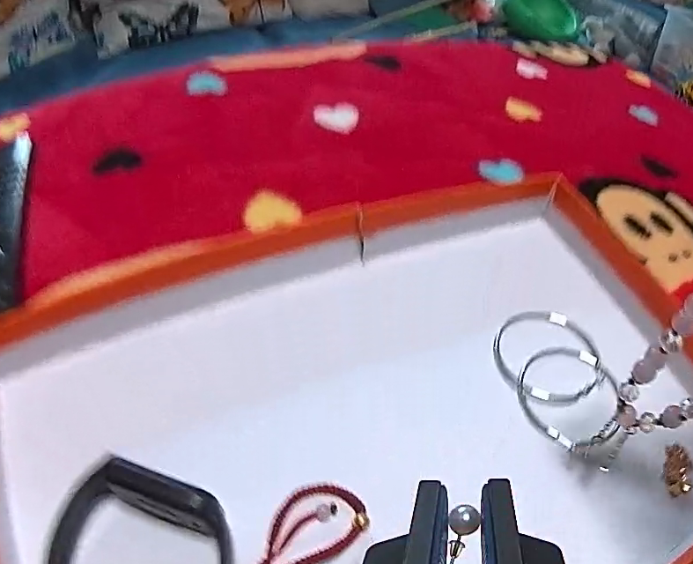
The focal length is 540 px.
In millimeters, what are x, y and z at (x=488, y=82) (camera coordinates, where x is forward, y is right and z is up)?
(439, 115, 176)

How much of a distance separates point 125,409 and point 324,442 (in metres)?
0.082

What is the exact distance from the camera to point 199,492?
0.160 m

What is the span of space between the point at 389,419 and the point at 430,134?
0.728ft

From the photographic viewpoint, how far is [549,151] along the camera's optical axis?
36.7 centimetres

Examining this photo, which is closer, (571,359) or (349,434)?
(349,434)

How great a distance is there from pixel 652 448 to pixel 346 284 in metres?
0.157

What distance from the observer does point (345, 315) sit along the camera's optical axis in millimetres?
240

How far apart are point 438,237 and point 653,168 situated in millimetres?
233

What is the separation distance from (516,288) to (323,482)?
0.136 meters

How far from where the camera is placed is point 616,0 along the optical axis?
1514mm

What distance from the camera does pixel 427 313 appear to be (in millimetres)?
243

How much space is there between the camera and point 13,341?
0.651 feet

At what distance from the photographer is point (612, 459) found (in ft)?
0.640

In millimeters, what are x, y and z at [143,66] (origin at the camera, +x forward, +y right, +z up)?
(1140, -492, 504)

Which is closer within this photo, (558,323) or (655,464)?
(655,464)

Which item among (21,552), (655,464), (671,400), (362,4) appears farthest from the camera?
(362,4)

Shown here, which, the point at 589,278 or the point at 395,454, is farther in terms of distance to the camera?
the point at 589,278

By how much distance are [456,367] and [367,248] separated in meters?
0.071

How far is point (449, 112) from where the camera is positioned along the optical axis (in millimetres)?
386

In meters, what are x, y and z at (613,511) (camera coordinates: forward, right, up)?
(0.180, 0.102, -0.090)

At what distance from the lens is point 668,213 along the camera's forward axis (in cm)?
33.4

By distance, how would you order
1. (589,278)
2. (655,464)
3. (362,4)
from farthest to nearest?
(362,4), (589,278), (655,464)
